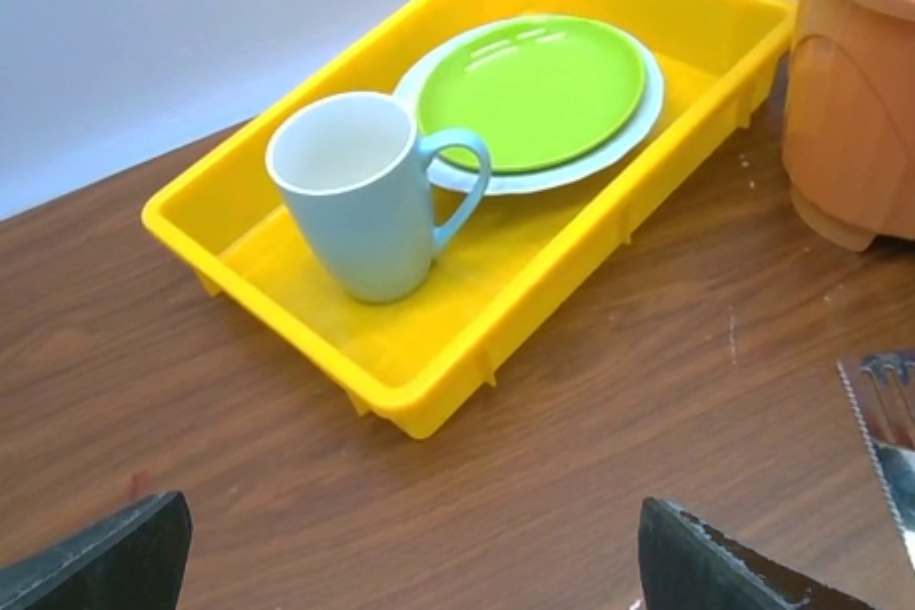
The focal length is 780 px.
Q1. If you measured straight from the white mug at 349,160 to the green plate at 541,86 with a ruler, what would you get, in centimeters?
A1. 15.7 cm.

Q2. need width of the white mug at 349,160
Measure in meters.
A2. 0.114 m.

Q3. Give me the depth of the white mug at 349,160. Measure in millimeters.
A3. 435 mm.

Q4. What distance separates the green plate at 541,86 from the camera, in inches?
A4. 20.2 in.

